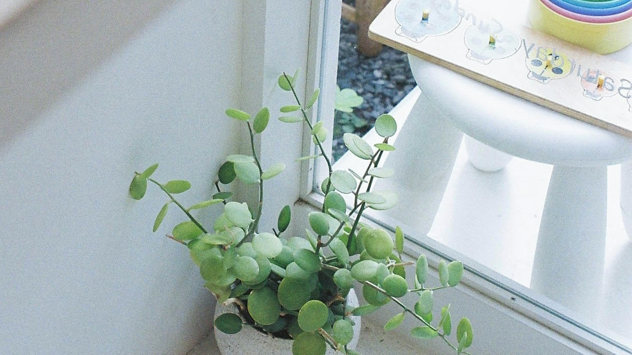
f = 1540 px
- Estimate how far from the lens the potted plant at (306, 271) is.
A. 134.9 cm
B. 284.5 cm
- A.
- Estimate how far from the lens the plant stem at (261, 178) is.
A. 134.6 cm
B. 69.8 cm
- A.
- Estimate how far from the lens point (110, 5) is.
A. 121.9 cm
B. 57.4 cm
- B.
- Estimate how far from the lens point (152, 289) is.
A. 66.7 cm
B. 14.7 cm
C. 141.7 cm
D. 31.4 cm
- C.
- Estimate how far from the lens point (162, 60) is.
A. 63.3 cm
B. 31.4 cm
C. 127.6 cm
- C.
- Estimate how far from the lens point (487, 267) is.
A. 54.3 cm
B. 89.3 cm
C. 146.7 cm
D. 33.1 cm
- C.
